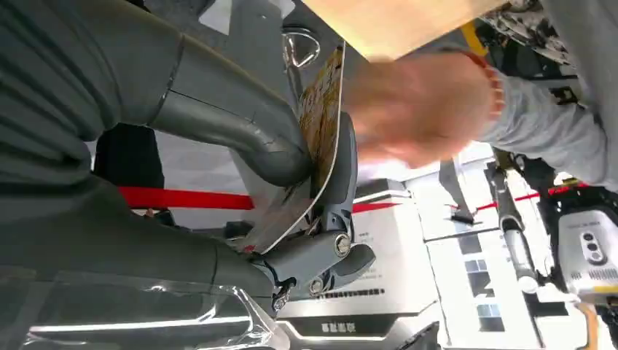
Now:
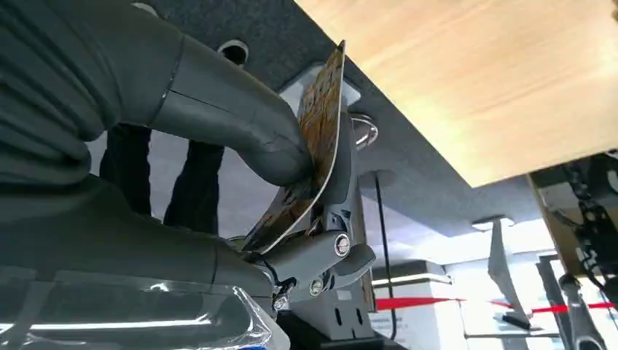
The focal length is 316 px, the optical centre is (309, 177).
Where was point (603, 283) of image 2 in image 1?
[523, 169]
